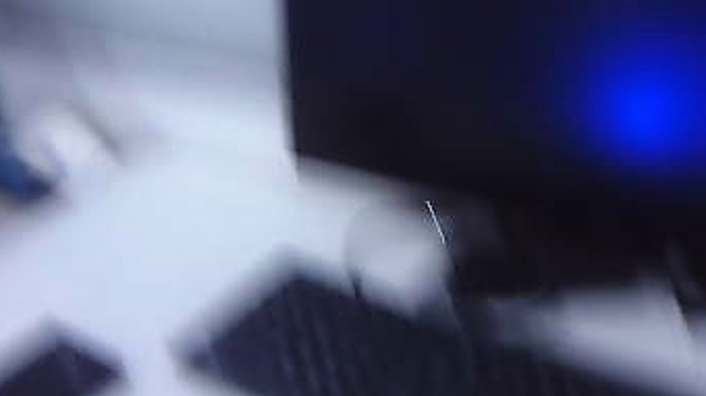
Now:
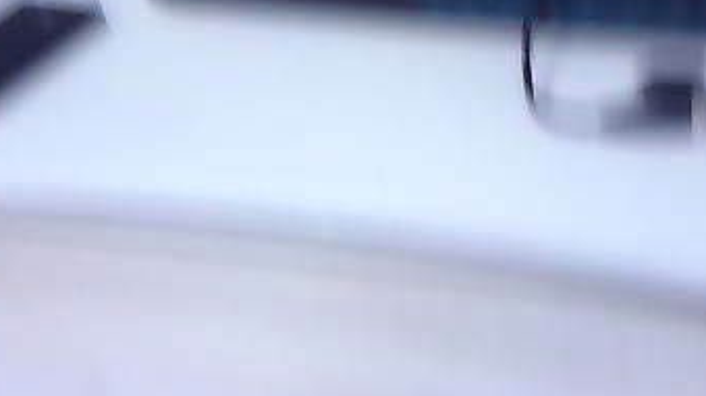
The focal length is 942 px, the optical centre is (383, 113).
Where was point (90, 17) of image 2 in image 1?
[117, 376]
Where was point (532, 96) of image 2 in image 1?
out of view
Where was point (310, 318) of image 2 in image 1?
out of view
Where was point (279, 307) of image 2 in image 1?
out of view
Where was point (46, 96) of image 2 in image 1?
out of view
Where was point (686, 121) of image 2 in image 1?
out of view
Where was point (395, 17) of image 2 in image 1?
out of view
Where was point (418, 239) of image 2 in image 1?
out of view
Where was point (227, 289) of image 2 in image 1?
out of view
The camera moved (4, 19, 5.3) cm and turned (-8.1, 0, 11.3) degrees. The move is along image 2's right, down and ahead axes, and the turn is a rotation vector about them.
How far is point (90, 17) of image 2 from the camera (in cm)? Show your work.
Same point in image 1: (117, 376)
Lens distortion: small
Corrected for the turn = (117, 376) rotated by (8.1, 0, -11.3) degrees = (168, 283)
Parallax in y = 283 - 17 = 266 px
Pixels from centre = 283 - 113 = 170 px
Depth = (focal length × move down - pixels from centre × move ahead) / parallax = (942 × 19 - 170 × 5.3) / 266 = (17898 - 901) / 266 = 16997 / 266 = 63.9 cm
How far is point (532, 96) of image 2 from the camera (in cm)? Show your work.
Same point in image 1: out of view, so can't triangulate
Depth ≈ 47.8 cm
